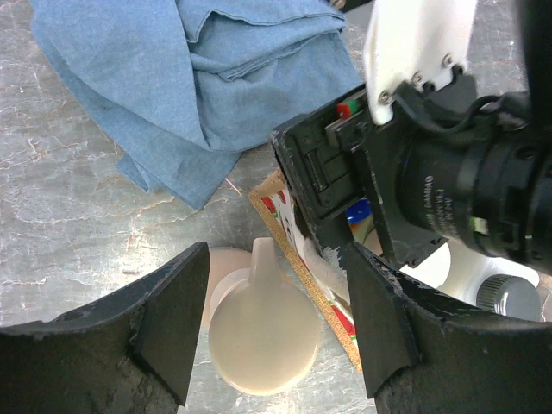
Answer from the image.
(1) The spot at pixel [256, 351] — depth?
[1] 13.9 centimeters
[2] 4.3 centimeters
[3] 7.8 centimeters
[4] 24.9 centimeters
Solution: 1
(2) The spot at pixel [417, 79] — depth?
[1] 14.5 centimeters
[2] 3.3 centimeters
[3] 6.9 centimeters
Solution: 1
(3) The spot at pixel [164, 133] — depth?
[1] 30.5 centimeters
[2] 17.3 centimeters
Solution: 1
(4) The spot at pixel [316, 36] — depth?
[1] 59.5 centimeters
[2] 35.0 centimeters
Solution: 2
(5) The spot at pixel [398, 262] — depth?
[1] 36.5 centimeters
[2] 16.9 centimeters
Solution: 2
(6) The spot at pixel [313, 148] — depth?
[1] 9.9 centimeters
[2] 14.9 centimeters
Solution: 2
